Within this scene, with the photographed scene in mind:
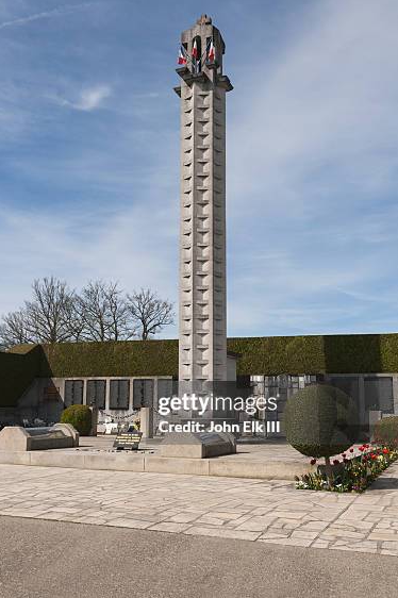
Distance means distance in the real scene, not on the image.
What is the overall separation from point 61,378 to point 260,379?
42.4 ft

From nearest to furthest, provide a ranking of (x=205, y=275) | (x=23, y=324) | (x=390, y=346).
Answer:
(x=205, y=275)
(x=390, y=346)
(x=23, y=324)

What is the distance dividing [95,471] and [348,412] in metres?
7.27

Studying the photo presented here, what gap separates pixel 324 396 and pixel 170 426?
13.3m

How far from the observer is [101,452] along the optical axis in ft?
62.9

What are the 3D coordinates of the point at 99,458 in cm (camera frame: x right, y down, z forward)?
(-284, 454, 1648)

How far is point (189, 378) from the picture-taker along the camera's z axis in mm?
24968

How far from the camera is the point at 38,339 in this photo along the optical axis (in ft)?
182

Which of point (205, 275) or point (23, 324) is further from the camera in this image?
point (23, 324)

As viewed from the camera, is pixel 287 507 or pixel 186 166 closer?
pixel 287 507

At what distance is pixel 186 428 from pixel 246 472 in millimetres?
9021

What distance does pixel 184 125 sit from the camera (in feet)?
88.1

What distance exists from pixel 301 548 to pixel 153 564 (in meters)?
1.97

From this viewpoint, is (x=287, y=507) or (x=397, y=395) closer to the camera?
(x=287, y=507)

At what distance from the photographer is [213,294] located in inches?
994

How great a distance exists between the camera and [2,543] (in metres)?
7.94

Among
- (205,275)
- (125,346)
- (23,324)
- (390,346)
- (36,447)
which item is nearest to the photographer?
(36,447)

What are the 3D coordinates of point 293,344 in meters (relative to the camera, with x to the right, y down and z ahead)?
(5.29, 2.54, 32.53)

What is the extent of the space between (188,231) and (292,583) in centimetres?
2058

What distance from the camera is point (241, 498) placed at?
1129 cm

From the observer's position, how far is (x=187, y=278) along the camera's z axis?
2555cm

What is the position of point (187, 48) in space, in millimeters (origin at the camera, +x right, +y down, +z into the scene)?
(-531, -11881, 27563)

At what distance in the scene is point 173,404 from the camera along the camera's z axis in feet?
85.5
